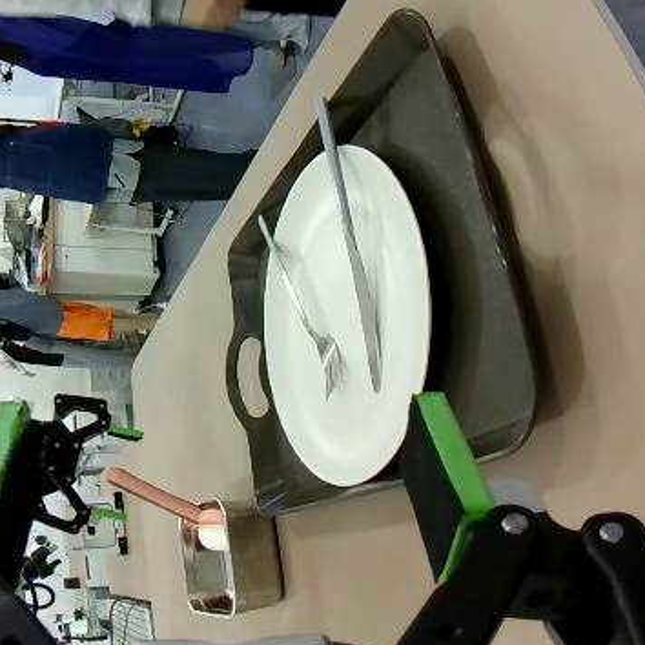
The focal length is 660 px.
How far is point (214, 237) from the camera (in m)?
0.86
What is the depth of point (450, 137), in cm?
40.2
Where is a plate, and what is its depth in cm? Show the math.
Pixel: (350, 312)
Endpoints: (346, 146), (346, 485)
Apparent size = 485 - 146 = 339 px
Physical size ≈ 25.0 cm
Distance = focal length * physical size / apparent size = 660 * 25.0 / 339 = 48.7 cm
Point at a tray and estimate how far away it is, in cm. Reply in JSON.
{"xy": [460, 232], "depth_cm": 39.1}
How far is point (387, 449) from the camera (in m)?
0.42
